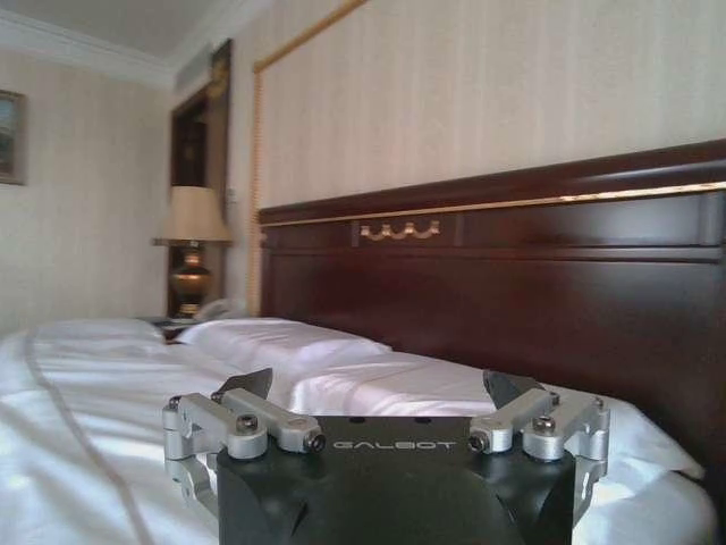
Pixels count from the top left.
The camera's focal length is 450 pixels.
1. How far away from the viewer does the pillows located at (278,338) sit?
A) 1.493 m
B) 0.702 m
A
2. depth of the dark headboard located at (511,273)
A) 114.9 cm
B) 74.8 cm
A
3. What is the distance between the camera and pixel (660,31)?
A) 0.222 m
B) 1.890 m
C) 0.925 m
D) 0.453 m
C
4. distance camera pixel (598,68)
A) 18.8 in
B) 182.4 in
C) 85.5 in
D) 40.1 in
D
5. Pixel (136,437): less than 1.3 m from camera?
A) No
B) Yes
B
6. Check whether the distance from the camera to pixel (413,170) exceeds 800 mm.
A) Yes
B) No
A
